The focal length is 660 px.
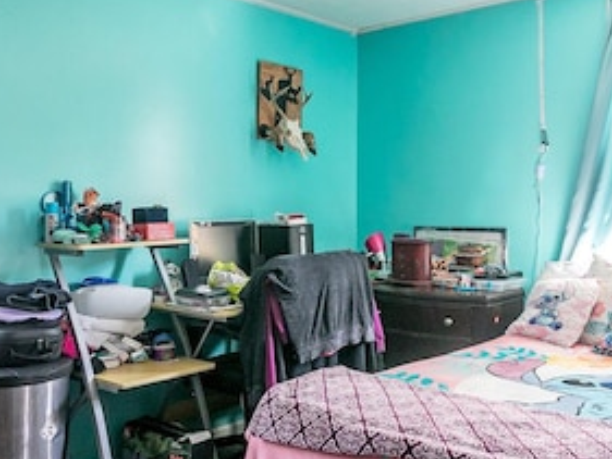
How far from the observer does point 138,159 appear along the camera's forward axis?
335 cm

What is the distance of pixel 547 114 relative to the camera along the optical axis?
3.55 metres

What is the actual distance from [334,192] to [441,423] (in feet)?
9.42

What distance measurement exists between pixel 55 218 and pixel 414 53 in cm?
237

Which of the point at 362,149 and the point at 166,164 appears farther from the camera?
the point at 362,149

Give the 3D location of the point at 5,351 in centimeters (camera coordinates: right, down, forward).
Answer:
(-108, 44, 259)

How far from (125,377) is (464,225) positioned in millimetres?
2119

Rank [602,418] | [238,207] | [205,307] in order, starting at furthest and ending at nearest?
[238,207] → [205,307] → [602,418]

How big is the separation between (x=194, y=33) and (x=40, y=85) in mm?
883

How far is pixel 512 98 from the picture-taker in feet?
12.1

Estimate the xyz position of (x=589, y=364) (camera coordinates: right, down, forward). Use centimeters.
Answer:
(104, 49, 234)

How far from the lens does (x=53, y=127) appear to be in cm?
306

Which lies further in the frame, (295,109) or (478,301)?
(295,109)

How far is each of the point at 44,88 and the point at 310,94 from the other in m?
1.63

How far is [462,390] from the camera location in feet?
6.71

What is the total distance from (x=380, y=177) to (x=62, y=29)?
212 cm

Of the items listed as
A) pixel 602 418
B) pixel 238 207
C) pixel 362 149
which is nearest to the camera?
pixel 602 418

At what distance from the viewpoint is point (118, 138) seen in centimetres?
327

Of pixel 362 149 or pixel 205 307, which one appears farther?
pixel 362 149

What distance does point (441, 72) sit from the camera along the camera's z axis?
4024 mm

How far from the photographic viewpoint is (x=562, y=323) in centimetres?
271

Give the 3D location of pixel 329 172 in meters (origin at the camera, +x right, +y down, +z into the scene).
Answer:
(0.17, -0.38, 4.33)

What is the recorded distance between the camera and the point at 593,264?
3.04m
